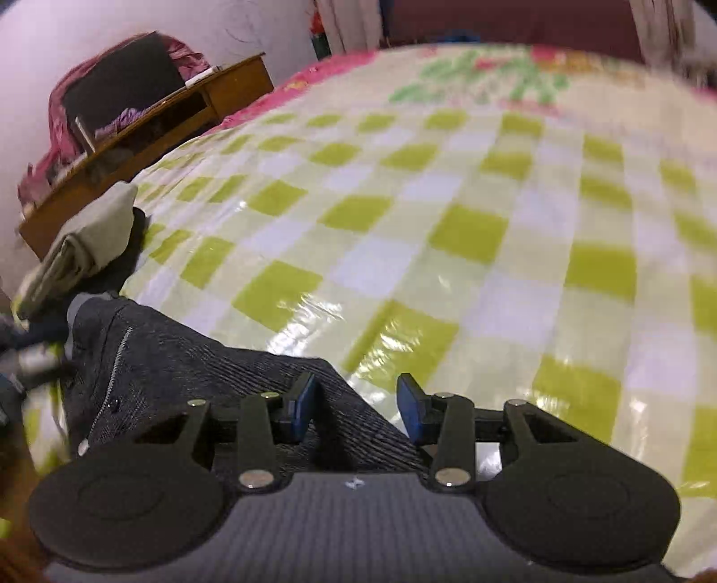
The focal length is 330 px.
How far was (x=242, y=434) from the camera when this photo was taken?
7.2 centimetres

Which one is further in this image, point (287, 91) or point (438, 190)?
point (287, 91)

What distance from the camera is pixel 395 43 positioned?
1.62 m

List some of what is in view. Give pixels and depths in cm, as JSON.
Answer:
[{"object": "pants", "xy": [179, 367], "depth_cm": 18.9}, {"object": "folded grey-beige garment", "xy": [84, 241], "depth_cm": 30.3}, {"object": "zip", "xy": [117, 359], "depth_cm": 21.6}, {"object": "wooden desk", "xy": [179, 111], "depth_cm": 120.4}]

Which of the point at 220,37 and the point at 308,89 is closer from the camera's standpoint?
the point at 308,89

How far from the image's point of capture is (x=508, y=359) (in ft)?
0.55

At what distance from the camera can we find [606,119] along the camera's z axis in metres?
0.32

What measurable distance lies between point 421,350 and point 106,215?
42.6 cm

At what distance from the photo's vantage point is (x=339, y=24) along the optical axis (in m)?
1.71

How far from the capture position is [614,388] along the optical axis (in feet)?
0.44

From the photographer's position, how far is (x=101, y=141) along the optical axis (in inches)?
40.53

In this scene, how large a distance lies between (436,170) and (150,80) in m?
1.73

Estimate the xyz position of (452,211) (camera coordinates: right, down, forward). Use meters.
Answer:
(0.081, -0.075, 0.260)

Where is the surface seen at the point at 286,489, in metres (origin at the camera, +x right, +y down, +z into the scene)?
(-0.012, 0.034, 0.054)

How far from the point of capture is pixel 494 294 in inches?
7.81

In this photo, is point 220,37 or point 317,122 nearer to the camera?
point 317,122

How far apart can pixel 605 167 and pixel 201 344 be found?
40.1 centimetres

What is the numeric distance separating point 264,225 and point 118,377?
7.80 inches
